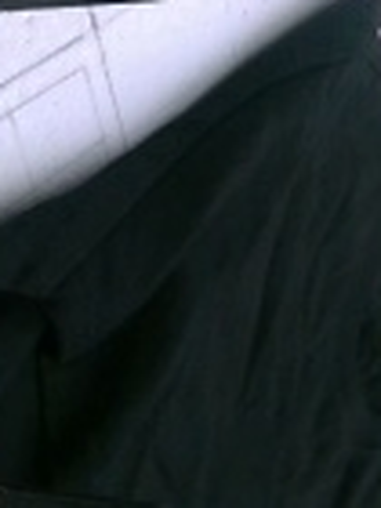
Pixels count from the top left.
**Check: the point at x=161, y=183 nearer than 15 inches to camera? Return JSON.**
{"value": true}

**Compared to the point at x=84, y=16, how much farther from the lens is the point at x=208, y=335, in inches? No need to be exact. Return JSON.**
{"value_in": 2}

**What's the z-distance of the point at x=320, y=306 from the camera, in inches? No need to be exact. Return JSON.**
{"value_in": 12}

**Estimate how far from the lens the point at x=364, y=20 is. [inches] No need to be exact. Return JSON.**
{"value_in": 10}

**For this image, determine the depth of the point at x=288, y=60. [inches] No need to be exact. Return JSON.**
{"value_in": 9}

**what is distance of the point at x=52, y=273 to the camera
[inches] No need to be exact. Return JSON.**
{"value_in": 7}

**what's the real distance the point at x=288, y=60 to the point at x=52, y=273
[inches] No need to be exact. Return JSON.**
{"value_in": 4}

